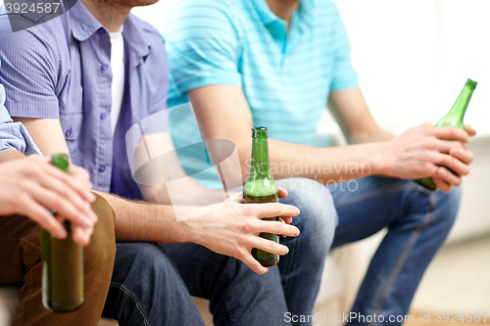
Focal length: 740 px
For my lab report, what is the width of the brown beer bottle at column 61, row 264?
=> The brown beer bottle at column 61, row 264: about 2.2 inches.
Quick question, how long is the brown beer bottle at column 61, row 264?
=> I'd put the brown beer bottle at column 61, row 264 at 8.9 inches.
